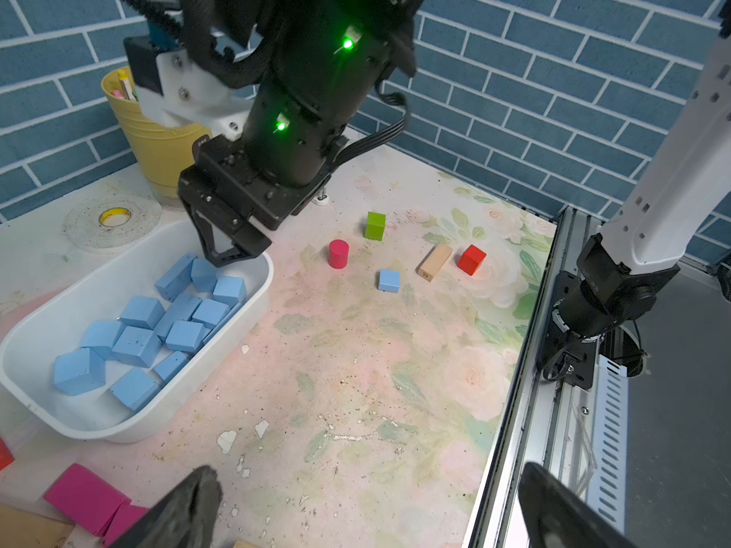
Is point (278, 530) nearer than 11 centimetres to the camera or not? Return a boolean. False
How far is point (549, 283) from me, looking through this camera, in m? The camera is 0.513 metres from point (549, 283).
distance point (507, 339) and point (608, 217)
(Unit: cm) 41.5 centimetres or so.
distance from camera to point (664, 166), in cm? I'd estimate 28.7 centimetres.
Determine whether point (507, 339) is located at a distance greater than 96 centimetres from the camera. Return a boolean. False
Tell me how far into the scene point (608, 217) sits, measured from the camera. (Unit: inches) Around 25.3 inches.
